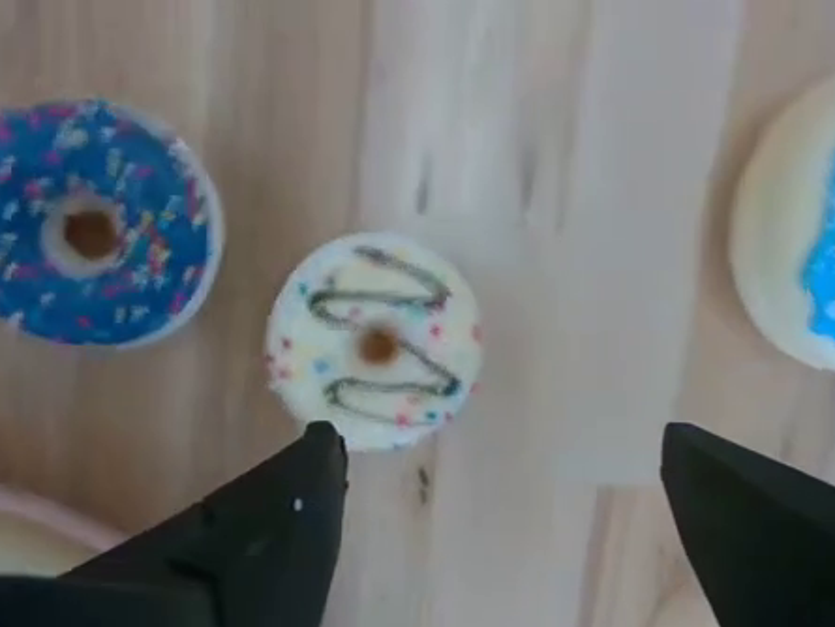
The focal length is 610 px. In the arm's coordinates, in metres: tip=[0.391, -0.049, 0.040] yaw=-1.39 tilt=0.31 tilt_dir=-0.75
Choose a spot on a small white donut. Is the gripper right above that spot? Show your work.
Small white donut: pixel (372, 344)
Going straight down, the gripper lands at: (459, 397)
Error right in the picture ≈ -0.020 m
Error up in the picture ≈ 0.013 m
Picture right, in the arm's axes = (cos(yaw), sin(yaw)) = (cos(-1.39), sin(-1.39)) = (0.180, -0.984)
Picture up, in the arm's axes = (-sin(yaw), cos(yaw)) = (0.984, 0.180)
Move = error right × picture right + error up × picture up = -0.020 × (0.180, -0.984) + 0.013 × (0.984, 0.180) = (0.009, 0.022) m
Goal = tip + move = (0.391, -0.049) + (0.009, 0.022) = (0.400, -0.027) m
Distance to move = √(0.009² + 0.022²) = 0.024 m
Lined up (within 0.02 m)? 0.024 ≥ 0.02, so no
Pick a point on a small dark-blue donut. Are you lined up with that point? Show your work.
Small dark-blue donut: pixel (81, 226)
Going straight down, the gripper lands at: (459, 397)
Error right in the picture ≈ -0.075 m
Error up in the picture ≈ 0.038 m
Picture right, in the arm's axes = (cos(yaw), sin(yaw)) = (cos(-1.39), sin(-1.39)) = (0.180, -0.984)
Picture up, in the arm's axes = (-sin(yaw), cos(yaw)) = (0.984, 0.180)
Move = error right × picture right + error up × picture up = -0.075 × (0.180, -0.984) + 0.038 × (0.984, 0.180) = (0.024, 0.081) m
Goal = tip + move = (0.391, -0.049) + (0.024, 0.081) = (0.415, 0.032) m
Distance to move = √(0.024² + 0.081²) = 0.084 m
Lined up (within 0.02 m)? 0.084 ≥ 0.02, so no
